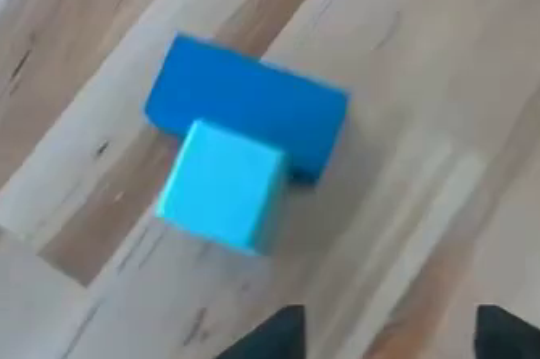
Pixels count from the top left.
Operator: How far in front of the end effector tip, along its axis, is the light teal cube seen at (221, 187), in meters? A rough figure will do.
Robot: 0.05 meters.
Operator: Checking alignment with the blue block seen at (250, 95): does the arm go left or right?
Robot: Left.
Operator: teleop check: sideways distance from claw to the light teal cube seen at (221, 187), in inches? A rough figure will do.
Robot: Left 2 inches.
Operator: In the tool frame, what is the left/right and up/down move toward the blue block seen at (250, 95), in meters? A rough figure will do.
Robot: Left 0.04 meters and up 0.04 meters.
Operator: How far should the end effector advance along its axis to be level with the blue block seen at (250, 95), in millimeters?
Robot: 77 millimeters.
